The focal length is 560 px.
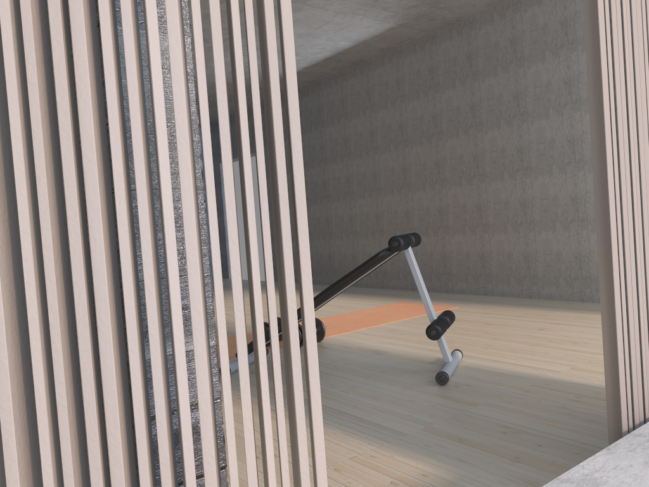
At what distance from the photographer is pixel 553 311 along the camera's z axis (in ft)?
14.9

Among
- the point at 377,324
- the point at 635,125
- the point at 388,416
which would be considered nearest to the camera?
the point at 635,125

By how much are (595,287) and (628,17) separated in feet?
12.2

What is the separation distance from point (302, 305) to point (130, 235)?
0.92 ft

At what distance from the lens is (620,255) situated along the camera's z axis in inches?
56.3

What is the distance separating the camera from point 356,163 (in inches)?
277

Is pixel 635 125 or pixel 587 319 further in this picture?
pixel 587 319

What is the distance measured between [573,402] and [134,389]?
7.21 ft

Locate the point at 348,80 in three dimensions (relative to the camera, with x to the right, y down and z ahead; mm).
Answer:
(298, -2038, 7045)

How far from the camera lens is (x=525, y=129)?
16.9ft

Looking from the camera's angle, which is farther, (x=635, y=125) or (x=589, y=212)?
(x=589, y=212)

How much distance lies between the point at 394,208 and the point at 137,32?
595 centimetres

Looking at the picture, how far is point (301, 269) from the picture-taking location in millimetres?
835

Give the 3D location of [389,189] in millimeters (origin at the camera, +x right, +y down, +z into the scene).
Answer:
(764, -638, 6614)

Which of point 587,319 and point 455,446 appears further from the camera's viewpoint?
point 587,319

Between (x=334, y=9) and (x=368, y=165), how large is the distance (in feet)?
7.15

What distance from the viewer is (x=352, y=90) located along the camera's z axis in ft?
22.9

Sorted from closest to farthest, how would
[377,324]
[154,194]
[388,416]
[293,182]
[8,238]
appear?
[8,238] → [293,182] → [154,194] → [388,416] → [377,324]

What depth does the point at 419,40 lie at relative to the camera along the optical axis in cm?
607

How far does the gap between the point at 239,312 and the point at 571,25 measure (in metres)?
4.92

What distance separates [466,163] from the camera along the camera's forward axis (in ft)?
18.7

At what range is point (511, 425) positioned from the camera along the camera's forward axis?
219cm

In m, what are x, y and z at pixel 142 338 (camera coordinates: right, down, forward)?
(-0.24, 0.12, 0.73)
